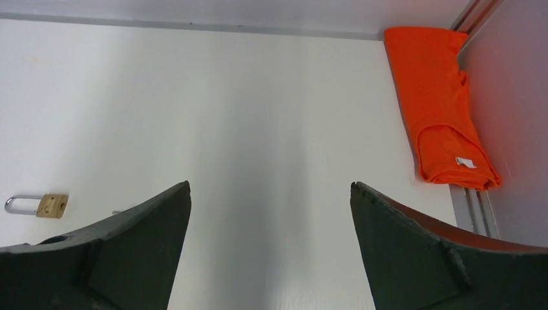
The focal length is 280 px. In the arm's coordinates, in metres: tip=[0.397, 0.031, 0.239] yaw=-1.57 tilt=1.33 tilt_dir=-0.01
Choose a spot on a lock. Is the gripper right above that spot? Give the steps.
Lock: pixel (52, 206)
Where the gripper would land: (266, 246)
Gap right in the picture ≈ -0.278 m
Gap up in the picture ≈ 0.046 m
Picture right, in the arm's axes = (cos(yaw), sin(yaw)) = (cos(-1.57), sin(-1.57)) = (0.001, -1.000)
Picture up, in the arm's axes = (-sin(yaw), cos(yaw)) = (1.000, 0.001)
Move = gap right × picture right + gap up × picture up = -0.278 × (0.001, -1.000) + 0.046 × (1.000, 0.001) = (0.046, 0.278) m
Target = tip + move = (0.397, 0.031) + (0.046, 0.278) = (0.443, 0.309) m
Length of the move = √(0.046² + 0.278²) = 0.282 m
Lined up (within 0.02 m)? 0.282 ≥ 0.02, so no
